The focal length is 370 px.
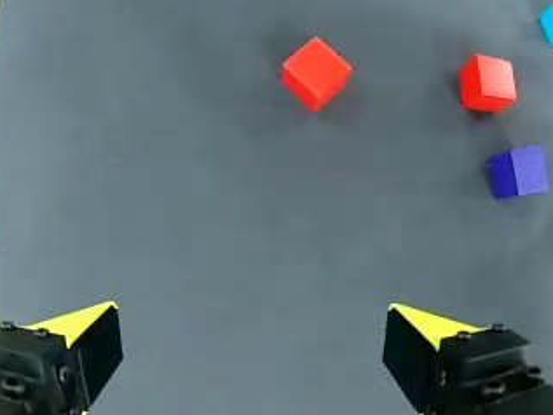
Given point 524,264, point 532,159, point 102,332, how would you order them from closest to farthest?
point 102,332
point 532,159
point 524,264

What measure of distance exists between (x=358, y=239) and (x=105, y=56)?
22.2cm

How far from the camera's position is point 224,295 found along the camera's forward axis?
226 millimetres

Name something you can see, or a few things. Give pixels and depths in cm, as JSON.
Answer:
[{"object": "red cube", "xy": [316, 70], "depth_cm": 20.5}, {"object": "purple cube", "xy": [517, 170], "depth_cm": 19.9}]

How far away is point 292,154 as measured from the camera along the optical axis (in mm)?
231

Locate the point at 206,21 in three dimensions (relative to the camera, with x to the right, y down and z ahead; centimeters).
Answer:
(-4.9, -13.3, 23.6)

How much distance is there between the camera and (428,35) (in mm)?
236

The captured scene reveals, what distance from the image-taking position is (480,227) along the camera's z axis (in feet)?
0.746

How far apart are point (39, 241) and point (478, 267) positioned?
0.313 metres

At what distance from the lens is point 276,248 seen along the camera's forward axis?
22.7cm

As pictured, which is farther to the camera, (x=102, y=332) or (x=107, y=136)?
(x=107, y=136)

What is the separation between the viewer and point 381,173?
0.230 metres

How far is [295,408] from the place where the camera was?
0.221 metres

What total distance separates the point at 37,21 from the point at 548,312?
48.7cm

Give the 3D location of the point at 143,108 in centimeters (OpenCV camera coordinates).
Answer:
(-9.0, -6.7, 23.3)

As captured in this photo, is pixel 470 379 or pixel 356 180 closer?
pixel 470 379

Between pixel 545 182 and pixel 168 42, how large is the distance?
28.1 centimetres

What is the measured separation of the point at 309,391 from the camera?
22.1 centimetres
